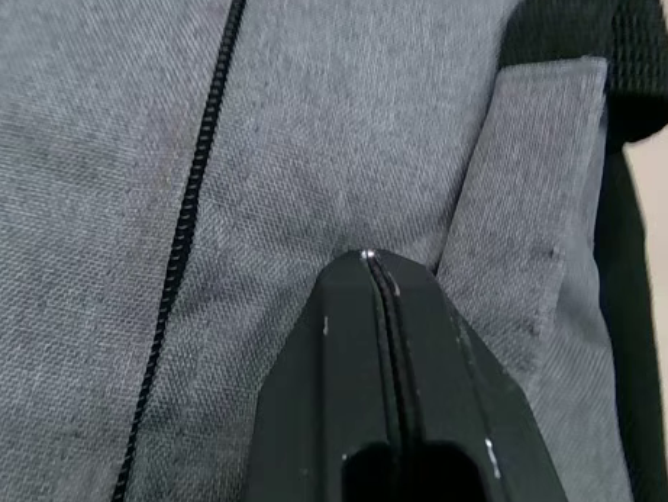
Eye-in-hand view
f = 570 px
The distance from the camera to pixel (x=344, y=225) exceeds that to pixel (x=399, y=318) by one inch.
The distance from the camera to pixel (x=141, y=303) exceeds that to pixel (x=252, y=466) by one inch.
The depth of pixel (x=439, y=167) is four inches.
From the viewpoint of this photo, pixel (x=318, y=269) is four inches away.
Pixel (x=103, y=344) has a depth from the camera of three inches.
